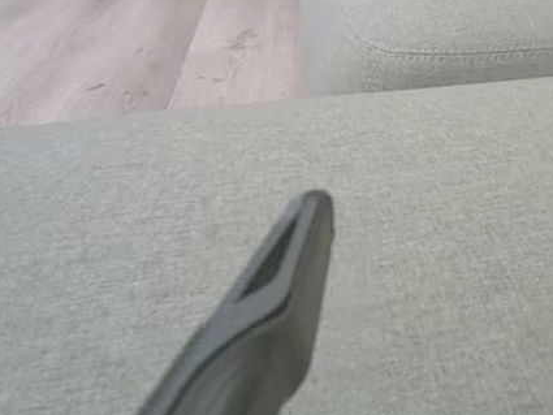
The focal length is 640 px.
What is the distance between the camera and point (527, 390)?
15.4cm
For this photo, is point (299, 141) or point (424, 25) closer to the camera?
Point (299, 141)
the depth at point (103, 377)?
18.4cm
